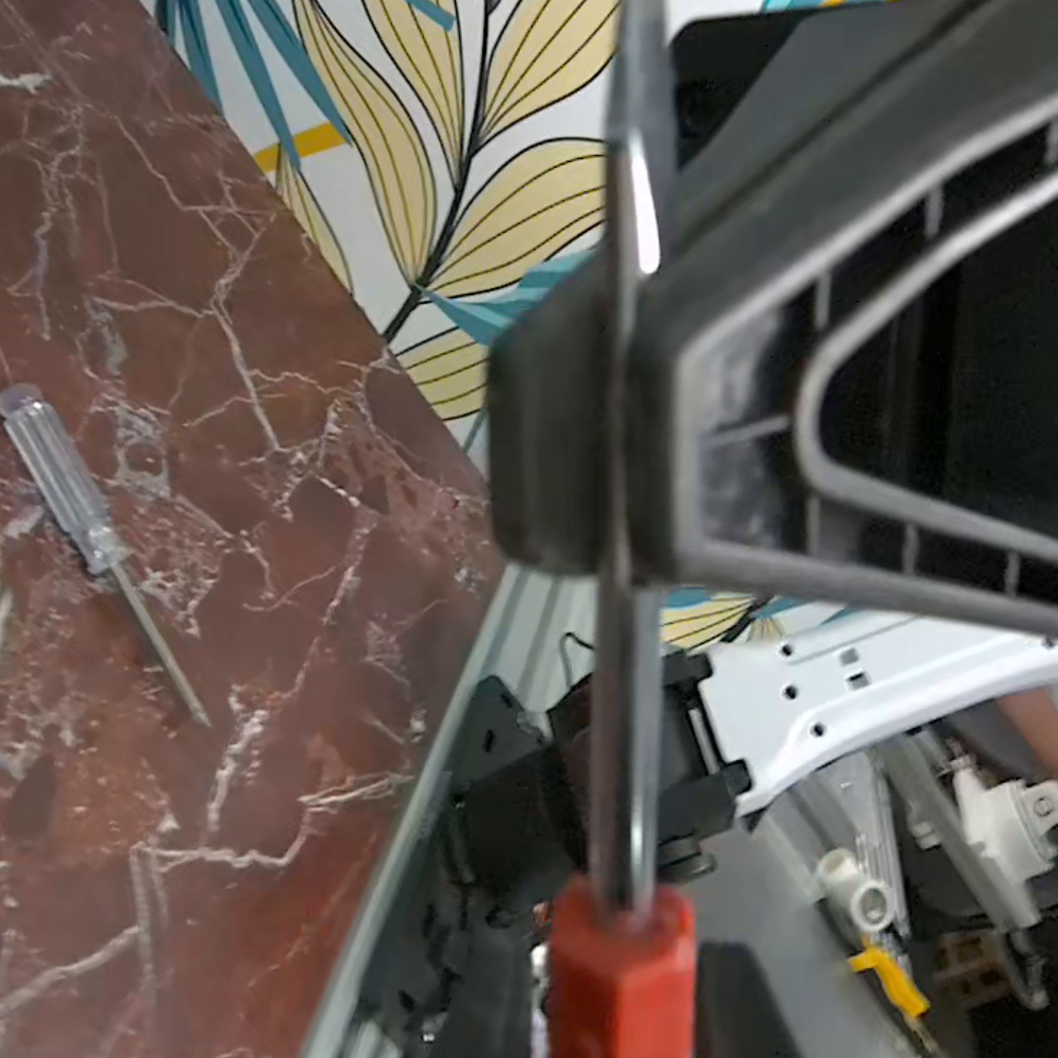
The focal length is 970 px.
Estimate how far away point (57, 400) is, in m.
0.41
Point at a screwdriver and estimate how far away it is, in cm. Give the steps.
Pixel: (28, 414)
Edge pixels: (12, 387), (189, 714)
Apparent size = √((189 − 12)² + (714 − 387)²) = 372 px
Actual size ≈ 13.8 cm
Depth = focal length × actual size ÷ apparent size = 970 × 13.8 ÷ 372 = 36.0 cm
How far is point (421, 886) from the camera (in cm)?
44.0
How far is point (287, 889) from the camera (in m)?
0.39
